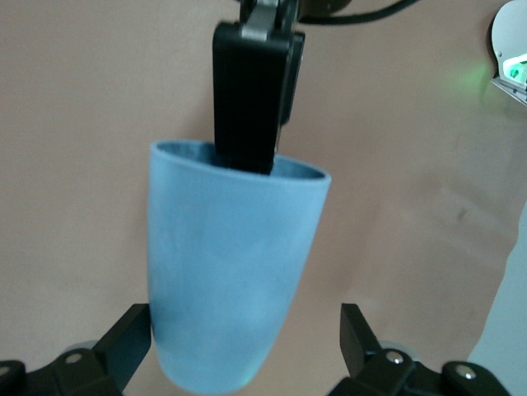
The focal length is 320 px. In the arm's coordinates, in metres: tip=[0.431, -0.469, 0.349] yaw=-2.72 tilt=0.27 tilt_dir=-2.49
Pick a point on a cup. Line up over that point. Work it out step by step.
Cup: pixel (231, 233)
Where the gripper would land: (246, 322)
Error right in the image ≈ -0.014 m
Error up in the image ≈ 0.052 m
Image right, in the arm's axes = (cos(yaw), sin(yaw)) = (cos(-2.72), sin(-2.72)) = (-0.912, -0.409)
Image up, in the arm's axes = (-sin(yaw), cos(yaw)) = (0.409, -0.912)
Move = error right × image right + error up × image up = -0.014 × (-0.912, -0.409) + 0.052 × (0.409, -0.912) = (0.034, -0.042) m
Goal = tip + move = (0.431, -0.469) + (0.034, -0.042) = (0.465, -0.511) m
Distance to move = √(0.034² + (-0.042)²) = 0.054 m
Lined up before the move (within 0.02 m)? 0.054 ≥ 0.02, so no
